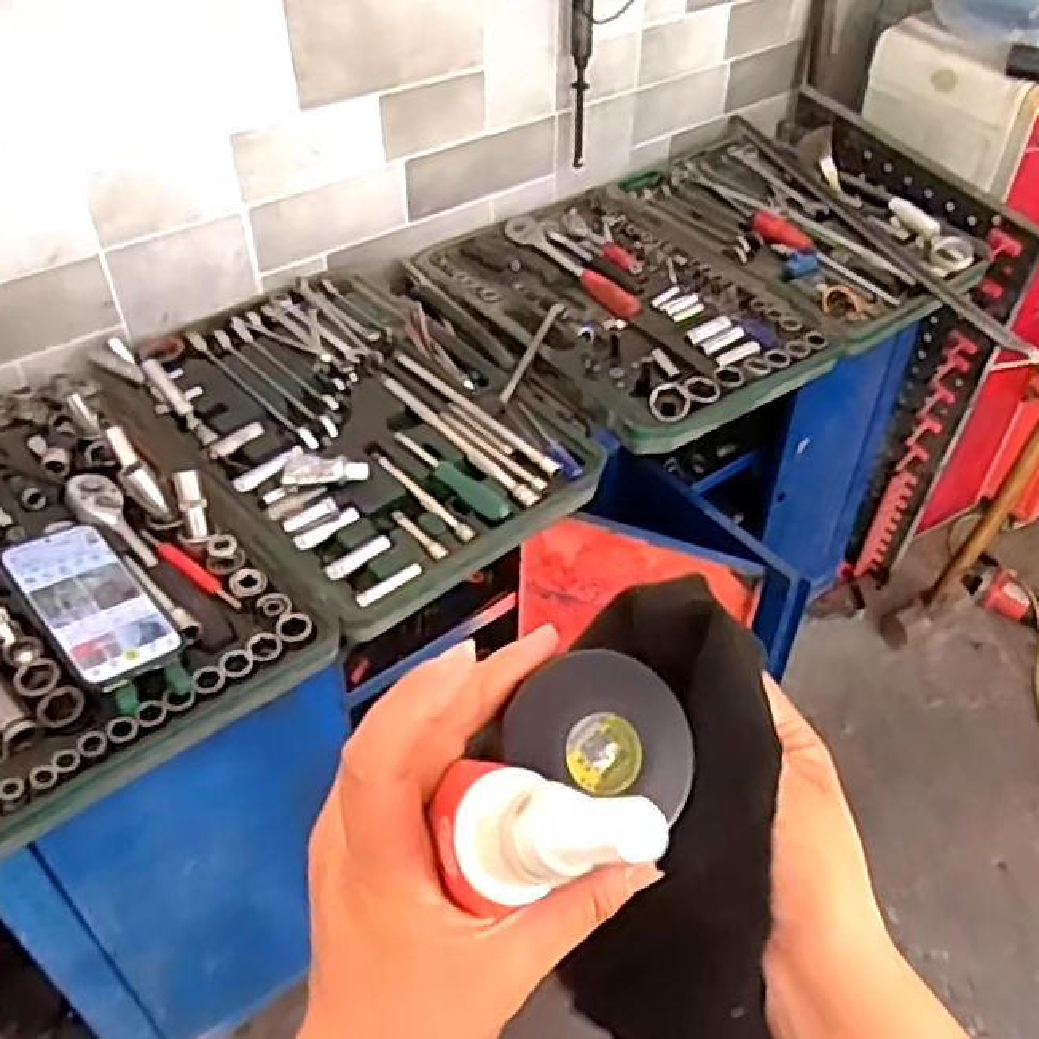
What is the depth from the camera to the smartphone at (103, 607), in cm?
73.1
